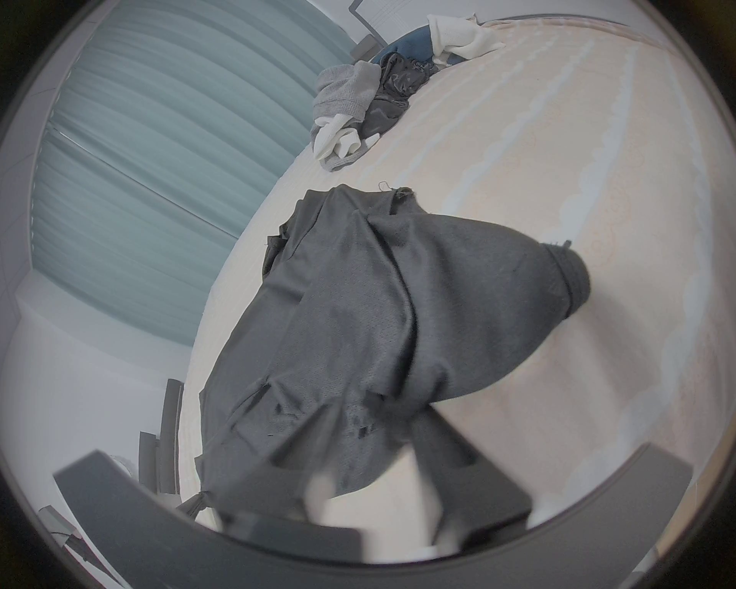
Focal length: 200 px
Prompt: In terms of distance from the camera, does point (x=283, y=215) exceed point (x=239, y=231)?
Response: No.

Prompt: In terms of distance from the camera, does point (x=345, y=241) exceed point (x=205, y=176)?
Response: No.

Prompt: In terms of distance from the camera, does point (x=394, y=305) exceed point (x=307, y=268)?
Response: No.

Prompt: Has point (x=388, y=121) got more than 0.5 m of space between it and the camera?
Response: No.

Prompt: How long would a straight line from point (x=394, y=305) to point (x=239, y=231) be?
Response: 1.704 m.

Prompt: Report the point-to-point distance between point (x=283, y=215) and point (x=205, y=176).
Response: 1.276 m.

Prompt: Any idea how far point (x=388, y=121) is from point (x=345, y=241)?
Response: 0.237 m.

